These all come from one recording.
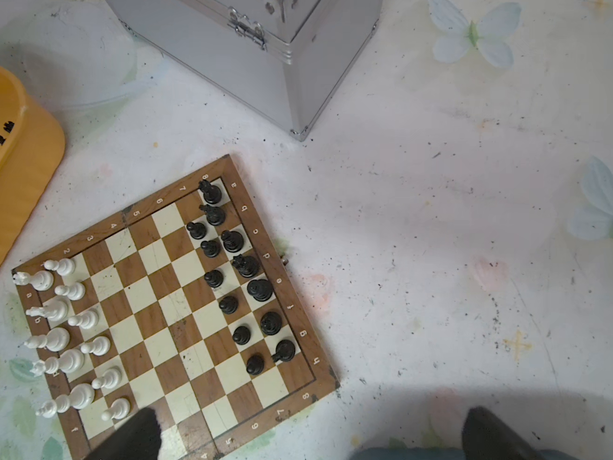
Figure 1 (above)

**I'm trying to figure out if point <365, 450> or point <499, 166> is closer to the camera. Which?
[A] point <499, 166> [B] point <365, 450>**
[B] point <365, 450>

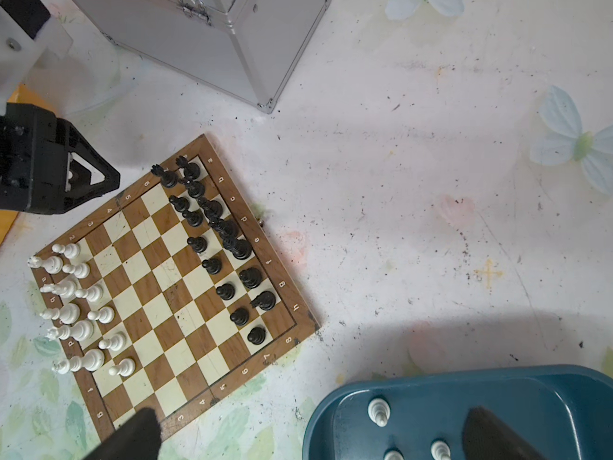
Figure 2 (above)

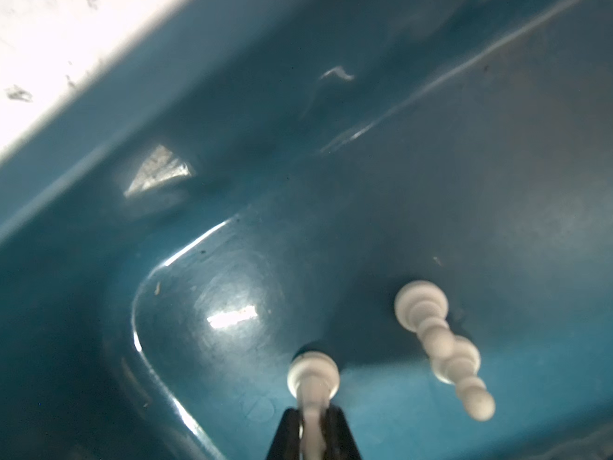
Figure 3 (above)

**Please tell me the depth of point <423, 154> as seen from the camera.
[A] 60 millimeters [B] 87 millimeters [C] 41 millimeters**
[B] 87 millimeters

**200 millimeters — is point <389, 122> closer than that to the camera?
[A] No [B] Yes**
[B] Yes

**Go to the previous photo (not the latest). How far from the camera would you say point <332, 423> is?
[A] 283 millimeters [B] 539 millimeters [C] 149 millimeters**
[A] 283 millimeters

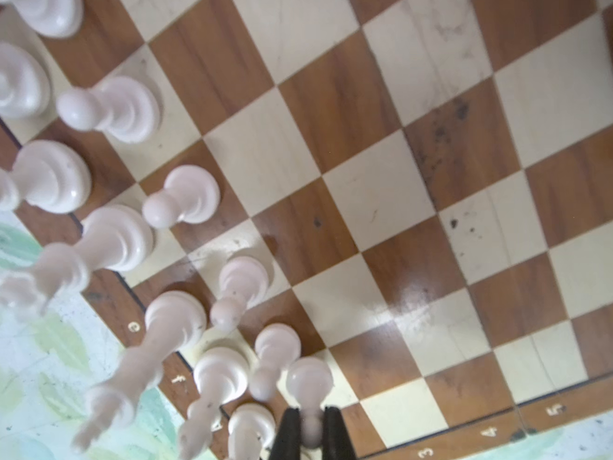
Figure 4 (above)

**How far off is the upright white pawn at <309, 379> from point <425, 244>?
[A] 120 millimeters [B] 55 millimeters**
[B] 55 millimeters

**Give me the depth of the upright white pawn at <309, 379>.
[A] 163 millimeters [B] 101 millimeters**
[B] 101 millimeters

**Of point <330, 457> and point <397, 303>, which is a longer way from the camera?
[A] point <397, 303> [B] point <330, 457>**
[A] point <397, 303>

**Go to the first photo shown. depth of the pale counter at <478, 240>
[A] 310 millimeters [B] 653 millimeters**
[A] 310 millimeters

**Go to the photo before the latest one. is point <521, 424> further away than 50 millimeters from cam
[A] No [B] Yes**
[B] Yes

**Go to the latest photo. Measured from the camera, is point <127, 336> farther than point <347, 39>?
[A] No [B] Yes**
[B] Yes

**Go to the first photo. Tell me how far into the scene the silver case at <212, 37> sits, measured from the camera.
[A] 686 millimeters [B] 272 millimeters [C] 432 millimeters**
[B] 272 millimeters

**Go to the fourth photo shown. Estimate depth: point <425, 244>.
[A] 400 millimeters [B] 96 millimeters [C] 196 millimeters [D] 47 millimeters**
[B] 96 millimeters

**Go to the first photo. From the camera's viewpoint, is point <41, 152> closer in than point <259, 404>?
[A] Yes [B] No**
[B] No

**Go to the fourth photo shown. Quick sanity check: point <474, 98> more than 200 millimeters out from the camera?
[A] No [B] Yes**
[A] No

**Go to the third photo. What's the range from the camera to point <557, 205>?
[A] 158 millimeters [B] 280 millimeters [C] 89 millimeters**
[C] 89 millimeters

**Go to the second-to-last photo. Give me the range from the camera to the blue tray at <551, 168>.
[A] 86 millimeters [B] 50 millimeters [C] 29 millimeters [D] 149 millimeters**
[A] 86 millimeters

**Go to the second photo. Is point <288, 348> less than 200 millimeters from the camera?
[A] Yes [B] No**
[B] No

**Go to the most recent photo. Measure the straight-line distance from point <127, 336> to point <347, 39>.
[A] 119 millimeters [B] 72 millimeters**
[A] 119 millimeters

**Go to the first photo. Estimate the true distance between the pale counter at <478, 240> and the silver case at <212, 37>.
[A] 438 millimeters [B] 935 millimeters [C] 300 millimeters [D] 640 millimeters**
[C] 300 millimeters

